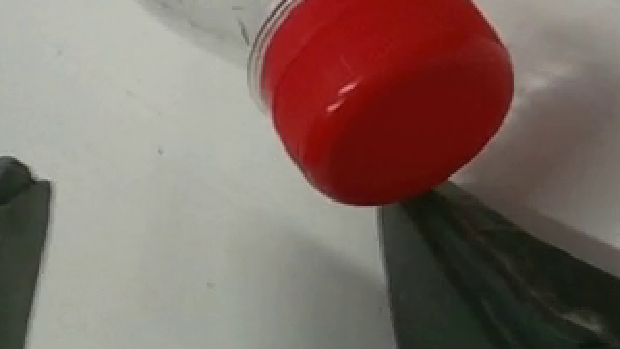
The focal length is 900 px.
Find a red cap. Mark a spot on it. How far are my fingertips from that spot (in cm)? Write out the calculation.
Where the fingertips would meet: pixel (210, 181), depth ≈ 14.9 cm
Red cap: pixel (388, 65), depth ≈ 10.3 cm
Ahead = object depth - fingertip depth = 10.3 - 14.9 = -4.6 cm
Right of the fingertips ≈ 2.1 cm
Down from the fingertips ≈ -1.9 cm
Straight-line distance = sqrt(ahead^2 + right^2 + down^2) = sqrt((-4.6)^2 + 2.1^2 + (-1.9)^2) = 5.4 cm
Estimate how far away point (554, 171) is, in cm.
13.4
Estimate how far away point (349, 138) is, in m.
0.11
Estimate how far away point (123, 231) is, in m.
0.21
